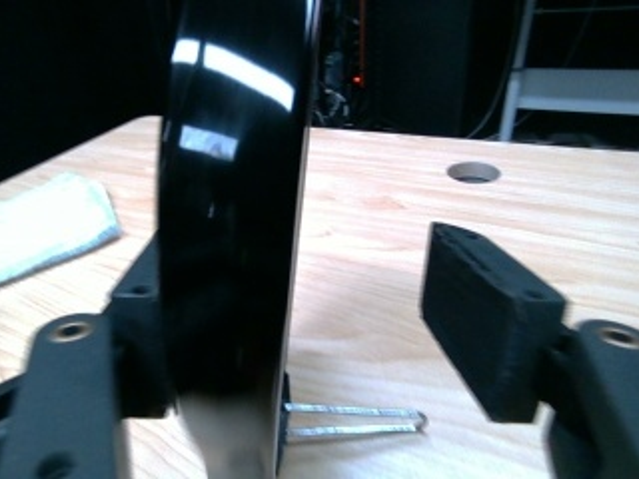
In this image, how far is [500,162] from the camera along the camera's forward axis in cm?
46.4

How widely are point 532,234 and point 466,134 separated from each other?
5.022 ft

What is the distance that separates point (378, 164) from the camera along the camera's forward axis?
0.485 m

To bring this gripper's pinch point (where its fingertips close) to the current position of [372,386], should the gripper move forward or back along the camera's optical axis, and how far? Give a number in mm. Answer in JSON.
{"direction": "forward", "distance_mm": 134}

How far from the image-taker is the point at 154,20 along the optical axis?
132.4 centimetres

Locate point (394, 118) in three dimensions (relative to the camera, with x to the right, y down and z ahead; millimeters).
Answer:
(298, -490, 1791)

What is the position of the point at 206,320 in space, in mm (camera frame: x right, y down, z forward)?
(-15, 11, 56)

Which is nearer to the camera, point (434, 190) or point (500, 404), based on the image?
point (500, 404)

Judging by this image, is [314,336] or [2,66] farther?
[2,66]

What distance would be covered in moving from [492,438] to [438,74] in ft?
5.032

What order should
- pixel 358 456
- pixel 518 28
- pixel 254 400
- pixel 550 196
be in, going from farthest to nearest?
pixel 518 28 > pixel 550 196 > pixel 358 456 > pixel 254 400

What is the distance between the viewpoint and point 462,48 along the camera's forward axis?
1460mm

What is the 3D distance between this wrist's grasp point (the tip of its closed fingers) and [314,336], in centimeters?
17.6

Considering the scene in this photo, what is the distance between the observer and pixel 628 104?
157.4 centimetres

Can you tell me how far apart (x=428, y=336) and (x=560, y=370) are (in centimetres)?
20.7

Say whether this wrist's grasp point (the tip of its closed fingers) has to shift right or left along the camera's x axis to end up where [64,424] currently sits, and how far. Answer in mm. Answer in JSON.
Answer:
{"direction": "left", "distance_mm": 29}

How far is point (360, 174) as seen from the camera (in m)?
0.467

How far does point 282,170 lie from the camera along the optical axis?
0.168 ft

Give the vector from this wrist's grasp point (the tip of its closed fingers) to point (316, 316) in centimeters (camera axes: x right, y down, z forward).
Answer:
(-0.1, 4.5, 18.2)

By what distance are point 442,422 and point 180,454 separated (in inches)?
5.29

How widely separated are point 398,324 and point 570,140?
1972 millimetres

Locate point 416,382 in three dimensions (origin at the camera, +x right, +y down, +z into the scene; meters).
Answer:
(0.053, 0.079, 0.247)

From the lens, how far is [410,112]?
171.1cm

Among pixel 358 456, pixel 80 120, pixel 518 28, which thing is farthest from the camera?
pixel 518 28

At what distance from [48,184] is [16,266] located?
152 millimetres

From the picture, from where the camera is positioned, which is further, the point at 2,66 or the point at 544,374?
the point at 2,66

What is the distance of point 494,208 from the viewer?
15.44 inches
